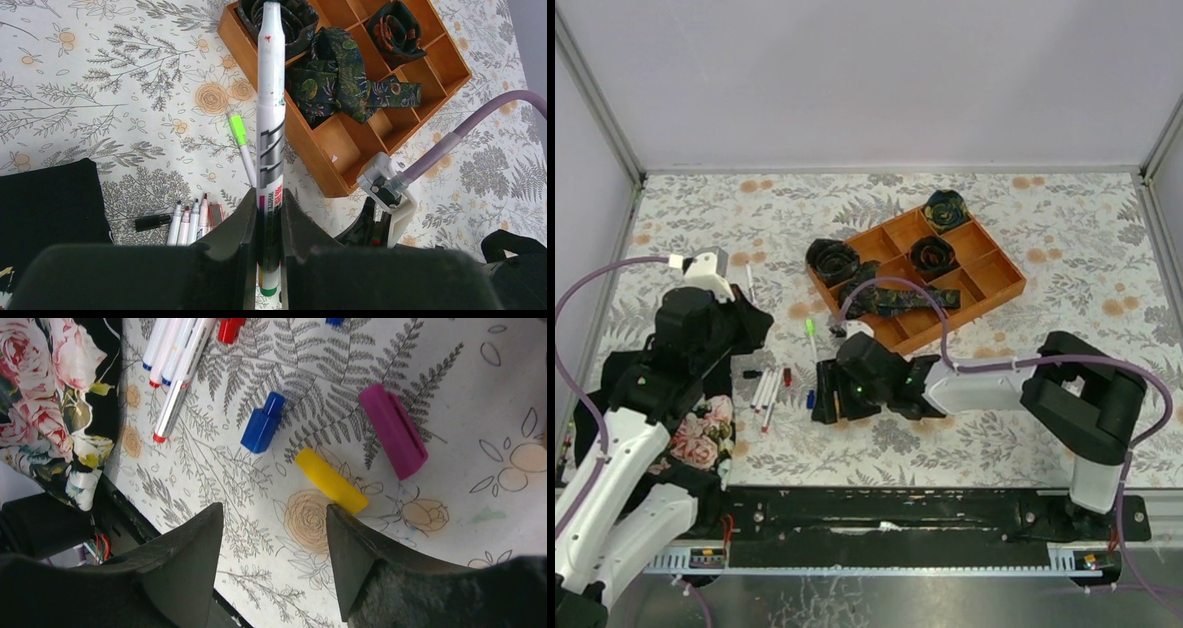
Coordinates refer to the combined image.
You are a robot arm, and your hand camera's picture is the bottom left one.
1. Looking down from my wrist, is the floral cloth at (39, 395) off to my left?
yes
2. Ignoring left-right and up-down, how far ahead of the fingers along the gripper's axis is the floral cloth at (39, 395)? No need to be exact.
About 4 inches along the axis.
